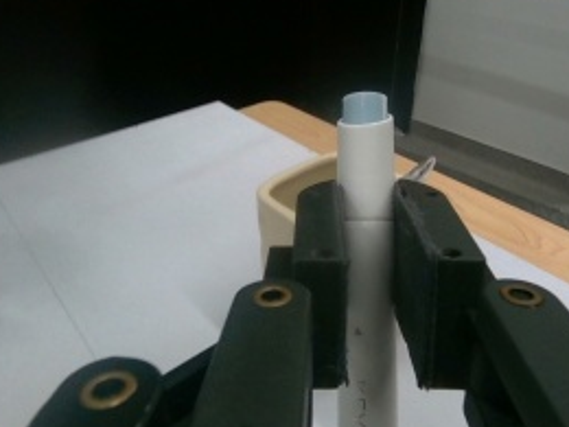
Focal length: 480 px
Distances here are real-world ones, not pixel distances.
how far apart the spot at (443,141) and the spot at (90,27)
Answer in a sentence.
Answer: The distance of the spot at (443,141) from the spot at (90,27) is about 144.5 centimetres.
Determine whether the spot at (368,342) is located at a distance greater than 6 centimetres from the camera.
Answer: yes
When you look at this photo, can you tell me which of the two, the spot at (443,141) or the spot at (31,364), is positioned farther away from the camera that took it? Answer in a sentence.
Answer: Of the spot at (443,141) and the spot at (31,364), the more distant from the viewpoint is the spot at (443,141).
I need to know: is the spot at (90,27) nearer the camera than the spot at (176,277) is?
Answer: no
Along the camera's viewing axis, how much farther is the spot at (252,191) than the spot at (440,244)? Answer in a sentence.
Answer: Subtracting the depth of the spot at (440,244) from that of the spot at (252,191) gives 40.6 centimetres.
